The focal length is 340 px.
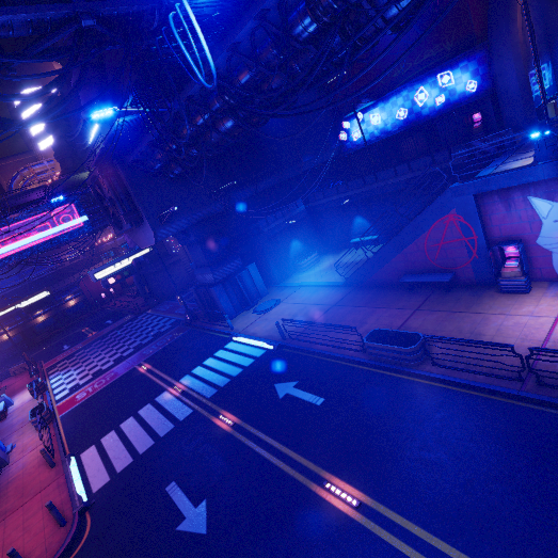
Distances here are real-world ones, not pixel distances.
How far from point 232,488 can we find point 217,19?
45.4 ft

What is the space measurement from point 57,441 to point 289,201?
24.5 metres

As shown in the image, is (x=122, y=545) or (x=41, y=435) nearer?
(x=122, y=545)

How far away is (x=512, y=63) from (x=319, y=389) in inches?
868

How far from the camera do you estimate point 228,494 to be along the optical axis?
1067 cm

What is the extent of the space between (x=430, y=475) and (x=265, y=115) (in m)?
12.9

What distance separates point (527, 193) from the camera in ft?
43.2

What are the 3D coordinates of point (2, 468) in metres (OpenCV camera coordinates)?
(-14.84, 10.18, 17.45)

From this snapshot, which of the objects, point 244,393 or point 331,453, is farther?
point 244,393

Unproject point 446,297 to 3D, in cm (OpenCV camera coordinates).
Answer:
(752, 82, 1603)

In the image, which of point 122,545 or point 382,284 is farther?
point 382,284

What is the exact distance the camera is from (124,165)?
19964 mm

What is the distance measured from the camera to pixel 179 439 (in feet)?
46.8

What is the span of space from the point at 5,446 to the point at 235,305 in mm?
16566

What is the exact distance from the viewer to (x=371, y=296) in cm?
1913

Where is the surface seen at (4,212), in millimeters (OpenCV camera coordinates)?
(-26554, -6385, 31215)

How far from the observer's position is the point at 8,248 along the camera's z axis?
31865 mm

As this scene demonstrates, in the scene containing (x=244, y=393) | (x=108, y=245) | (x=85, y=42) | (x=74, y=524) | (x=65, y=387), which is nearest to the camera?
(x=85, y=42)

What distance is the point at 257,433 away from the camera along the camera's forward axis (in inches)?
501

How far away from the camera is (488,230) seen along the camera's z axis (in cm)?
1474

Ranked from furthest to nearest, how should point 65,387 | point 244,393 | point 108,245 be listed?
point 108,245 → point 65,387 → point 244,393

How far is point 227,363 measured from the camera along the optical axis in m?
18.9

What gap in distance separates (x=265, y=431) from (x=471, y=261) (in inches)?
447
